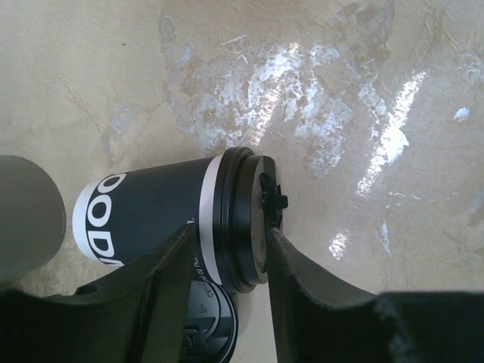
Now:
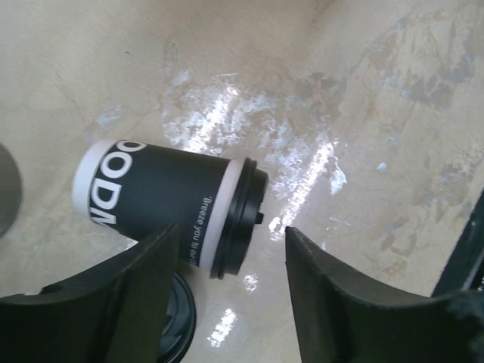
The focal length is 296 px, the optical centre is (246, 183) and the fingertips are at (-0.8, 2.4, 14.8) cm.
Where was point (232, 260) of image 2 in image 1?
[247, 269]
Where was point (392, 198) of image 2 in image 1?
[481, 155]
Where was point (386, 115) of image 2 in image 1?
[462, 38]
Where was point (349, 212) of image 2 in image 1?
[417, 182]
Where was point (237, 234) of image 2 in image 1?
[238, 240]
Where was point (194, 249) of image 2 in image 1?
[198, 267]
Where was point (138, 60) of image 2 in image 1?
[136, 50]
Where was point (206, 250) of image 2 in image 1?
[210, 267]
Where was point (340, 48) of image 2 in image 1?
out of view
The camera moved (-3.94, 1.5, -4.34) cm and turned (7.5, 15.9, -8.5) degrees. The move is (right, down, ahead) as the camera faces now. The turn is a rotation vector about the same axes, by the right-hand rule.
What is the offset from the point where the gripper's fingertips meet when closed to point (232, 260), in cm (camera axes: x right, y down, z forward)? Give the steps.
In image 1: (247, 269)
Lens distortion: small
With the camera's turn undone = (247, 269) rotated by (-7.5, -15.9, 8.5) degrees = (143, 311)
Parallax in x = 143 - 232 = -89 px
Pixels from centre = 143 - 246 = -103 px
Depth = (focal length · move right - pixels from centre · move ahead) / parallax = (296 · (-3.94) - (-103) · (-4.34)) / (-89) = (-1166.24 - 447.02) / (-89) = -1613.26 / (-89) = 18.1 cm
Right of the camera = (x - centre x) · depth / focal length = (232 - 246) · 18.1 / 296 = -0.9 cm
Down from the camera = (y - centre y) · depth / focal length = (260 - 183) · 18.1 / 296 = 4.7 cm
Offset = (right, down, depth) - fingertips = (-0.9, 4.7, 18.1) - (-0.8, 2.4, 14.8) = (-0.1, 2.3, 3.3) cm
Between the fingers? no
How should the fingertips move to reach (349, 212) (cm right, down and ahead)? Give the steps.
In image 1: (417, 182)
Lens distortion: small
With the camera's turn undone = (417, 182) rotated by (-7.5, -15.9, 8.5) degrees = (318, 236)
Parallax in x = 318 - 349 = -31 px
Pixels from centre = 318 - 246 = 72 px
Depth = (focal length · move right - pixels from centre · move ahead) / parallax = (296 · (-3.94) - 72 · (-4.34)) / (-31) = (-1166.24 - (-312.48)) / (-31) = -853.76 / (-31) = 27.5 cm
Right of the camera = (x - centre x) · depth / focal length = (349 - 246) · 27.5 / 296 = 9.6 cm
Down from the camera = (y - centre y) · depth / focal length = (212 - 183) · 27.5 / 296 = 2.7 cm
Offset = (right, down, depth) - fingertips = (9.6, 2.7, 27.5) - (-0.8, 2.4, 14.8) = (10.4, 0.3, 12.7) cm
Between the fingers? no
